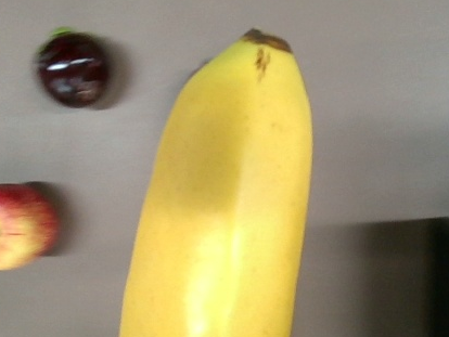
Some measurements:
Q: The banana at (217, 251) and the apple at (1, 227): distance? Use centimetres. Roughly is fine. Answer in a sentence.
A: The segment joining the banana at (217, 251) and the apple at (1, 227) has a length of 30 cm.
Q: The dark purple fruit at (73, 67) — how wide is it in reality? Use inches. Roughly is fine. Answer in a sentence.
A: Side to side, the width of the dark purple fruit at (73, 67) is about 2 in.
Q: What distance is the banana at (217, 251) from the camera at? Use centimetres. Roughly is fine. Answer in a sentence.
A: The camera sees the banana at (217, 251) at a depth of 9 cm.
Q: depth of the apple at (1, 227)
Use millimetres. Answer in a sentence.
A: Looking through the camera, the apple at (1, 227) is about 332 mm away.
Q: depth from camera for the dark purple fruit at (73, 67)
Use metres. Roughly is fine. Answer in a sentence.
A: The camera sees the dark purple fruit at (73, 67) at a depth of 0.32 m.
